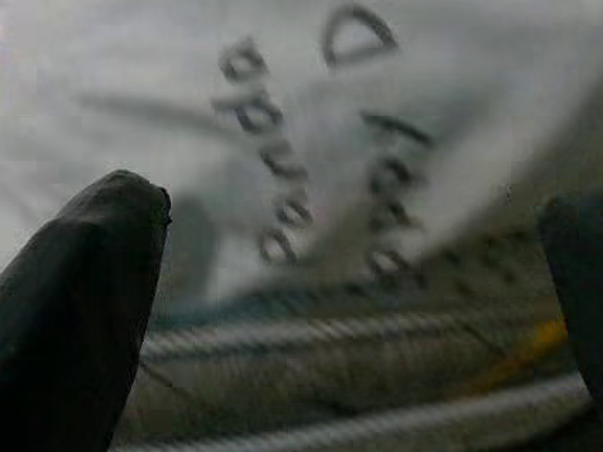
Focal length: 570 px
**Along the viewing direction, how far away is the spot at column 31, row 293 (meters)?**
0.064 meters

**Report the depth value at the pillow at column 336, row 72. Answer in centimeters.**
18.6 centimeters

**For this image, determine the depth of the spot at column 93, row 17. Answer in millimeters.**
213 millimeters

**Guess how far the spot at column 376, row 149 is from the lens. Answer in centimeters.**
19.3 centimeters

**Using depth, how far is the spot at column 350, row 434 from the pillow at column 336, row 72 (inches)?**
7.8 inches

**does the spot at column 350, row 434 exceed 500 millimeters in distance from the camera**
No

